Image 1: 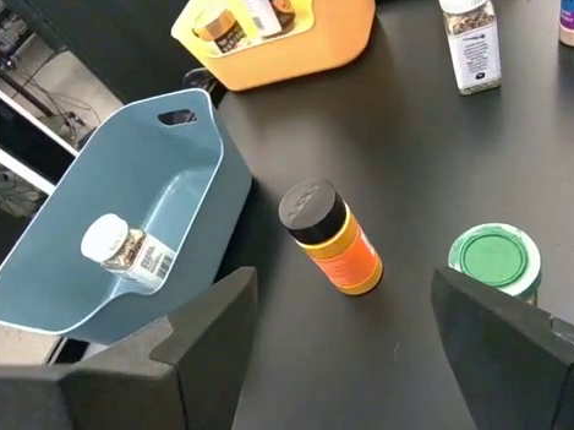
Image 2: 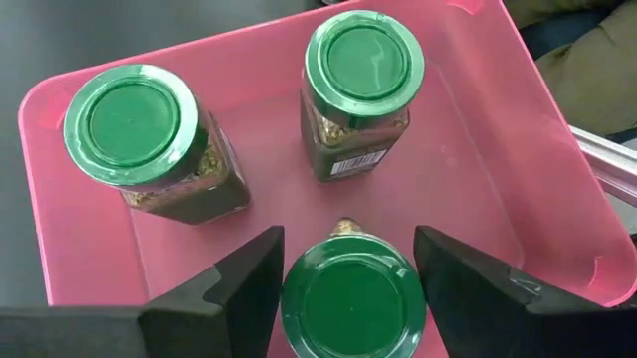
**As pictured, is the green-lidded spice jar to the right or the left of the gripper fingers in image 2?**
left

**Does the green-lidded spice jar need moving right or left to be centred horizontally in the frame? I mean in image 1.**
left

